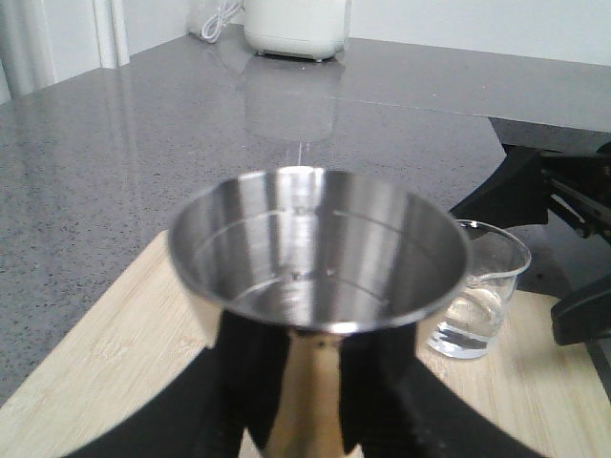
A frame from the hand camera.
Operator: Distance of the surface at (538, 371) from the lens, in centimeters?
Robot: 25.0
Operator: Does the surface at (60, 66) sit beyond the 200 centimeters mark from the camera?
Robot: No
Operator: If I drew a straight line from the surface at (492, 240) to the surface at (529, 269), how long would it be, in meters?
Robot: 0.134
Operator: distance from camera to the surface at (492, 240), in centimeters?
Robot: 25.6
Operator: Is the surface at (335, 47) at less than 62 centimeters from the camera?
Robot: No
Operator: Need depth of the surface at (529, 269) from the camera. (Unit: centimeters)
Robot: 36.5
